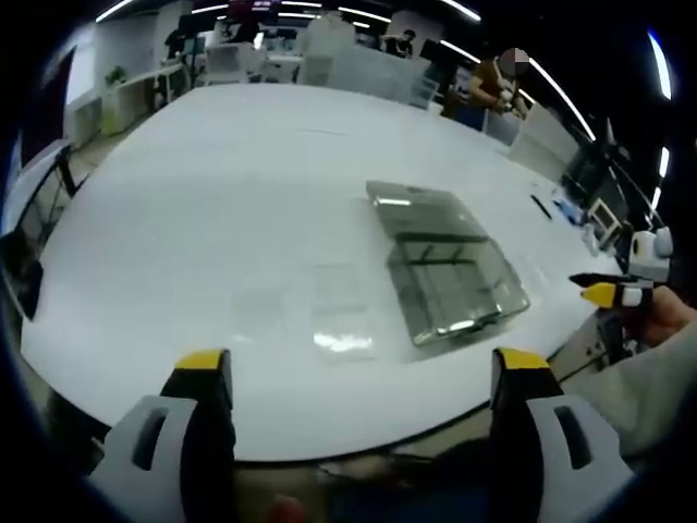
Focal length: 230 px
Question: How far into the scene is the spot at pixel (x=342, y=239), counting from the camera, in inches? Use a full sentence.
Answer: The z-distance from the camera to the spot at pixel (x=342, y=239) is 11.2 in.

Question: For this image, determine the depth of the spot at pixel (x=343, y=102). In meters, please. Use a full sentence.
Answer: The z-distance from the camera to the spot at pixel (x=343, y=102) is 0.724 m.

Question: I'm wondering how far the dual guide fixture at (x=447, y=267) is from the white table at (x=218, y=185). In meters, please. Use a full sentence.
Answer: Measured point to point, the white table at (x=218, y=185) and the dual guide fixture at (x=447, y=267) are 0.355 m apart.

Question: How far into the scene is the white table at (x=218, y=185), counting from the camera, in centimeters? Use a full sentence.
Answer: The camera sees the white table at (x=218, y=185) at a depth of 29.3 cm.

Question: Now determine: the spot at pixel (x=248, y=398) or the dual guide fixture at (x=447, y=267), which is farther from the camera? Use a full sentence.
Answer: Out of the spot at pixel (x=248, y=398) and the dual guide fixture at (x=447, y=267), the one further from the camera is the dual guide fixture at (x=447, y=267).

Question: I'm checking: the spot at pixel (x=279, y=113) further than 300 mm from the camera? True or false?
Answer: True.

